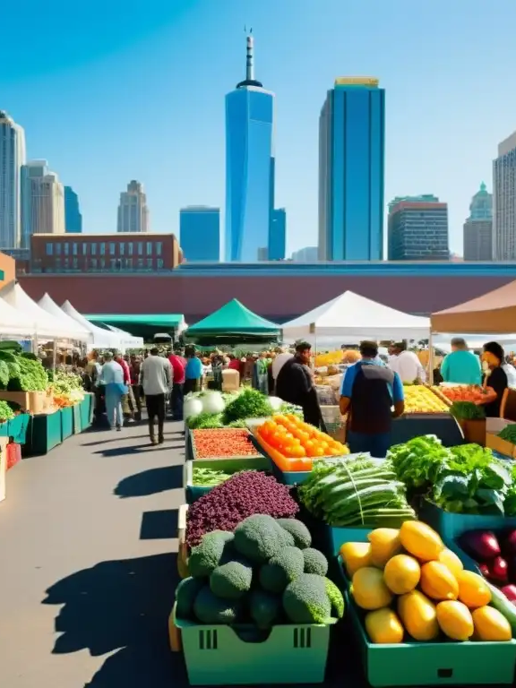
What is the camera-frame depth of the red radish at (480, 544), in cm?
359.6
